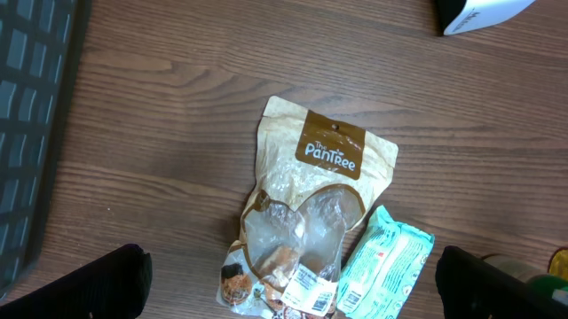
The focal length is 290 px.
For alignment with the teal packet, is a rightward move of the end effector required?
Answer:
yes
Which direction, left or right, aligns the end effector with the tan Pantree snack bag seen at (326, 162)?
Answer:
right
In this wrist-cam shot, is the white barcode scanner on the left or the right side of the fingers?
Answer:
right
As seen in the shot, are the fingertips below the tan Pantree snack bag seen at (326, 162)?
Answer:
yes
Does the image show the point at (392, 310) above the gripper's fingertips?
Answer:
no
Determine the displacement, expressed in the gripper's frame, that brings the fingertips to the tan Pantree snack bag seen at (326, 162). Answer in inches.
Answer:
1.6 to the right, 2.2 down, 7.3 forward
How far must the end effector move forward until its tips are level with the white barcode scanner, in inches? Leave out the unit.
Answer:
9.9
